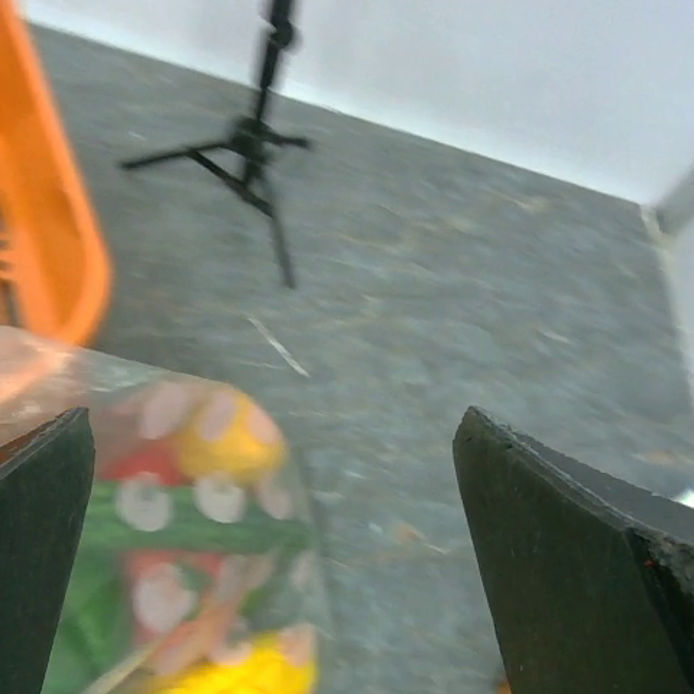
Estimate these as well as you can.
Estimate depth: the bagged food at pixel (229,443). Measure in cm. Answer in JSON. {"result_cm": 30.7}
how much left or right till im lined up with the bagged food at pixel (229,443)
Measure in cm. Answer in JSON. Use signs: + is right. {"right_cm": -2.3}
